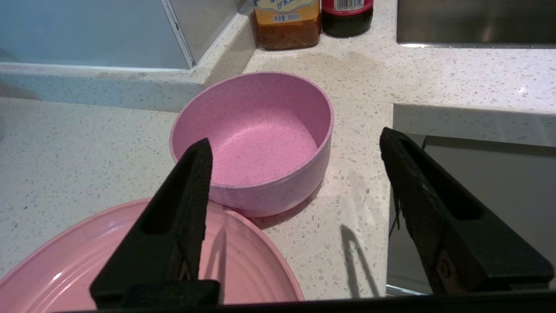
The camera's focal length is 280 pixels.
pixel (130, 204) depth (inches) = 7.8
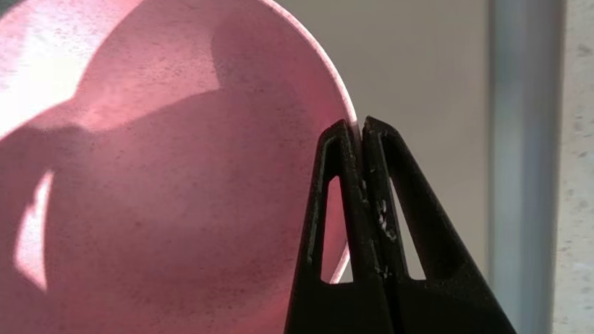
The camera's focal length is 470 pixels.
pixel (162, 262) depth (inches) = 7.6
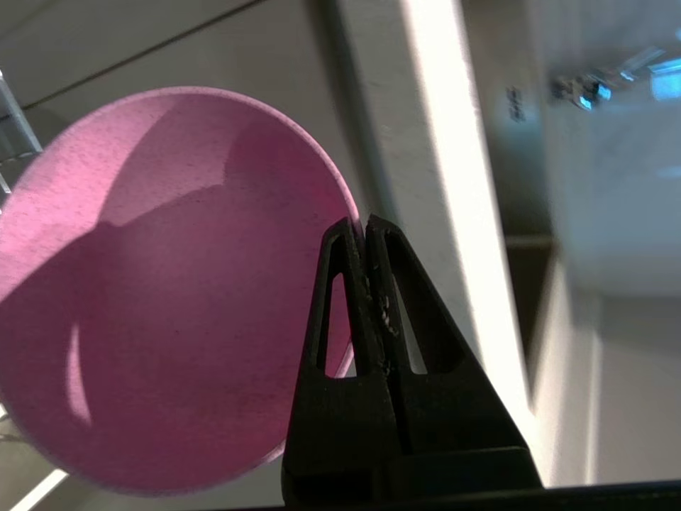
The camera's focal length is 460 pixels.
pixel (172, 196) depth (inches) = 7.2
